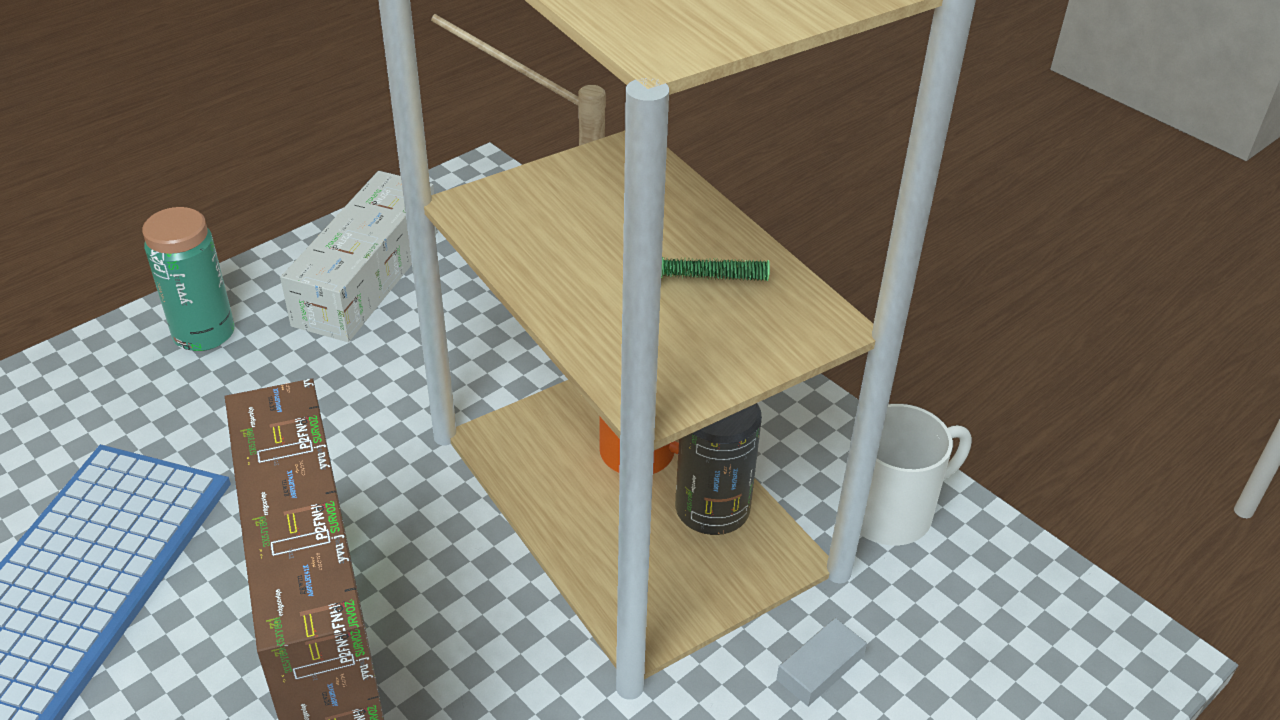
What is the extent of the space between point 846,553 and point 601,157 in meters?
0.383

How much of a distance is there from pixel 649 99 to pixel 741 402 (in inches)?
10.87

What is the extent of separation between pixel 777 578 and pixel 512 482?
0.250 metres

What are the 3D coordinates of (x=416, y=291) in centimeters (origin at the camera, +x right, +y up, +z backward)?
(-18.6, 5.7, -106.1)

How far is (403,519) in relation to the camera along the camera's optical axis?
1115 mm

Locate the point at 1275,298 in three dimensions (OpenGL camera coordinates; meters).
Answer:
(1.170, 0.113, -2.354)

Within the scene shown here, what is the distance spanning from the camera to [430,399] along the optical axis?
3.759 feet

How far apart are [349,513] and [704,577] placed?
1.036ft

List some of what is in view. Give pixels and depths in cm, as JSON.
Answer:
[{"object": "box", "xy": [351, 262], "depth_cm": 127.0}, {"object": "block", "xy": [821, 661], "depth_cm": 99.2}]

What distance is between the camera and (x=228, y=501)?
44.31 inches

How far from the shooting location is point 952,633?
1.040m

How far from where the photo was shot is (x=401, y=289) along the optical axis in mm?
1344

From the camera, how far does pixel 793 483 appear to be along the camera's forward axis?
115.6 cm

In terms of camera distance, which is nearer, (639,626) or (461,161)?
(639,626)

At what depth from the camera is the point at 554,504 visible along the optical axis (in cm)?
112.2

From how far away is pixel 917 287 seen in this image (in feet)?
7.724

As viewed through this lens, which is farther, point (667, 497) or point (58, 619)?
point (667, 497)

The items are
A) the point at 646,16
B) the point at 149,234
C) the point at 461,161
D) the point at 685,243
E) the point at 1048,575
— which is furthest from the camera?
the point at 461,161
